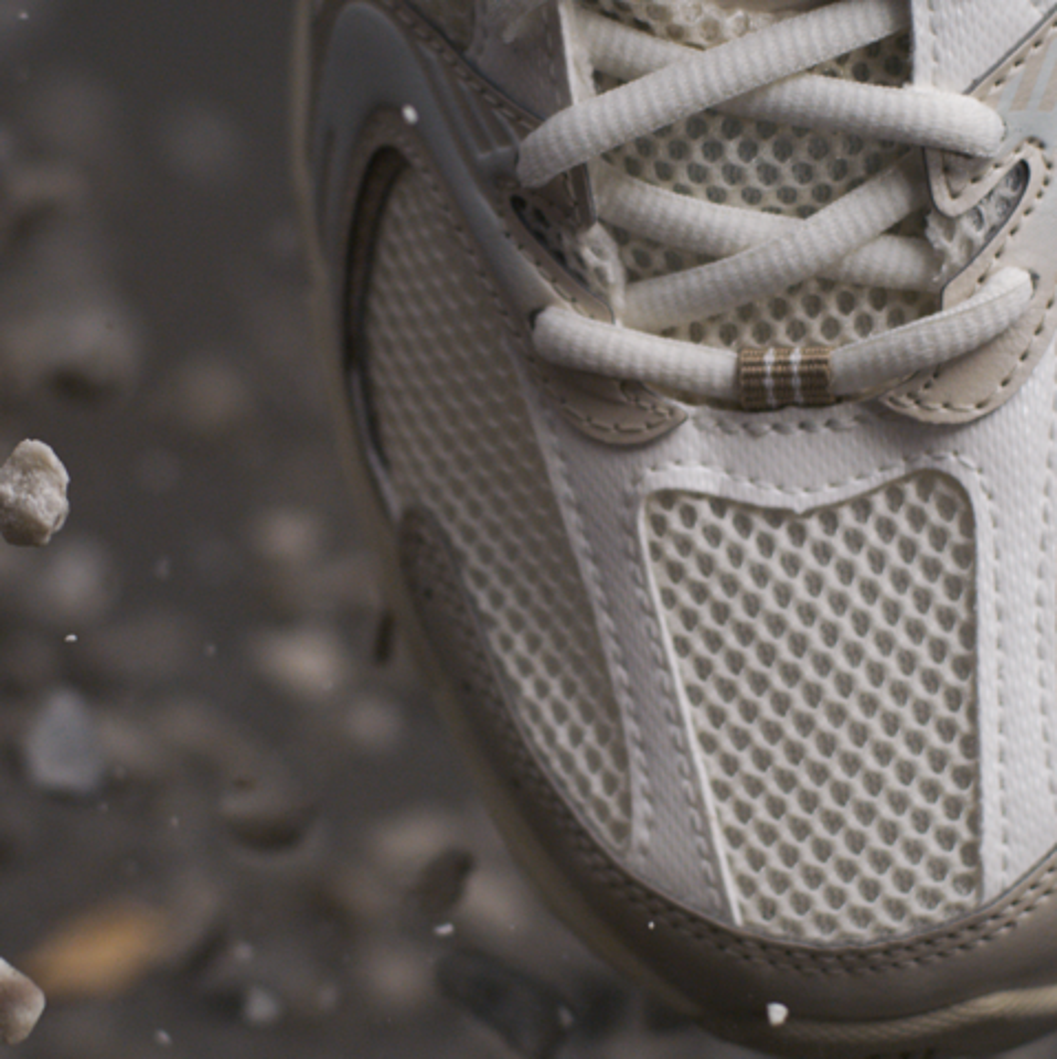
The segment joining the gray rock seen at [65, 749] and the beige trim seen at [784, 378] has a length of 5.3 inches.
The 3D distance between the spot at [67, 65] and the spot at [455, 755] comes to 5.0 inches.
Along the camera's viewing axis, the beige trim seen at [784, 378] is 8.9 inches out.
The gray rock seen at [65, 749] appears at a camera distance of 11.2 inches.
